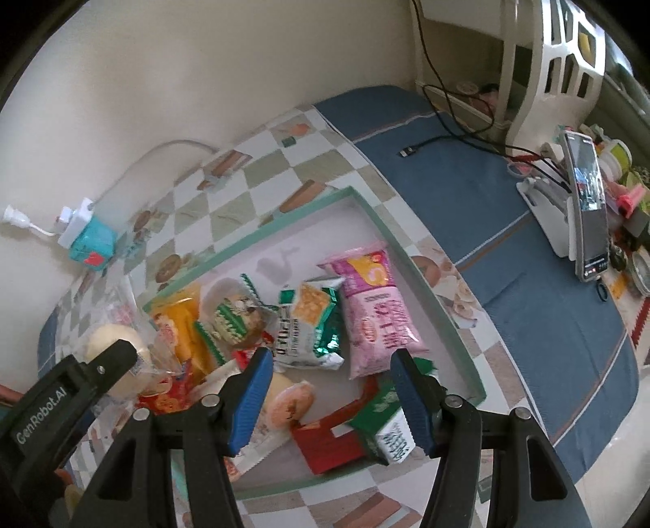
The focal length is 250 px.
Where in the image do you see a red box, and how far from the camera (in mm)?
[325,446], 156 mm

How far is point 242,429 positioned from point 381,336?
0.12m

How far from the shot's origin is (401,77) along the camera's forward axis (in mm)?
374

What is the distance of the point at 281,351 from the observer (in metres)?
0.19

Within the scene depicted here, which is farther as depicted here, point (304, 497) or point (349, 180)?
point (349, 180)

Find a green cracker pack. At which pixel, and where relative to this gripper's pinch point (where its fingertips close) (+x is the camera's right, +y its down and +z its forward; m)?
(308, 325), offset (-0.016, -0.009, 0.050)

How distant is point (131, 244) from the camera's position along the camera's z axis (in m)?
0.34

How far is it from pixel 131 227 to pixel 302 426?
47.2 centimetres

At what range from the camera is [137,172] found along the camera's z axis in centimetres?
32.1

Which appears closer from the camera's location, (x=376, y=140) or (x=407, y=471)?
(x=407, y=471)

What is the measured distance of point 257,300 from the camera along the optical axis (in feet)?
0.74

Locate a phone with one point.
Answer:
(589,203)

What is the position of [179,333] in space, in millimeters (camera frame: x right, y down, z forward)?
(-140, 44, 200)

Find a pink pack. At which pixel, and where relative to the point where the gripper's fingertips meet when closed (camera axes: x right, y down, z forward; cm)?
[378,320], offset (3.3, -1.2, 4.5)

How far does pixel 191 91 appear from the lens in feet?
0.87

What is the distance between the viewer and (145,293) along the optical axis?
28.7 centimetres

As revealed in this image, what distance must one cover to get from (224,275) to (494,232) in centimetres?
29.8

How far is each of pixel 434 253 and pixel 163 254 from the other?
0.35 meters

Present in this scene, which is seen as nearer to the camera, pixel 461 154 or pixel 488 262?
pixel 488 262

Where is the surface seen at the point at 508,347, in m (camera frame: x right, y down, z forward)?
(0.160, 0.054, 0.177)

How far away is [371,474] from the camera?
16.2 centimetres
